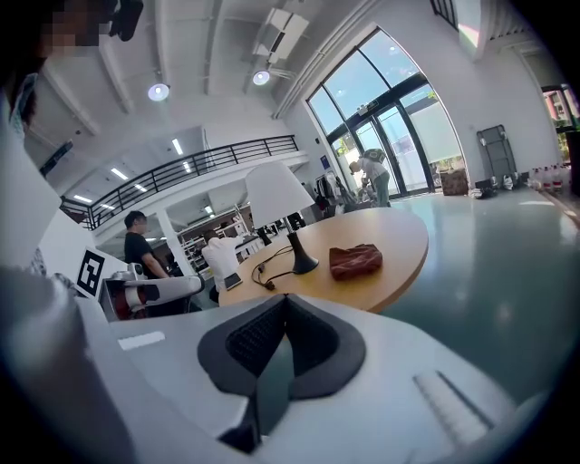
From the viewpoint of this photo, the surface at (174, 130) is 10 feet away.
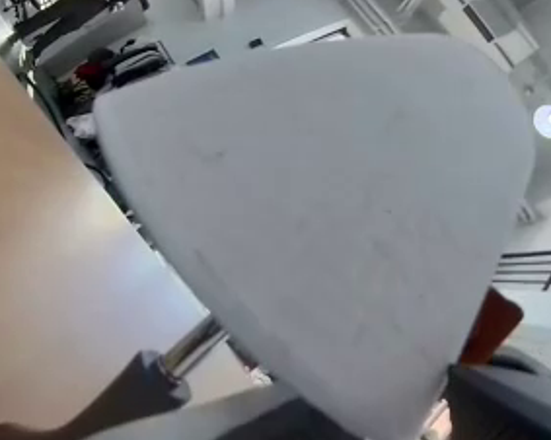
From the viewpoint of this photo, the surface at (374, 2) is 12 feet away.
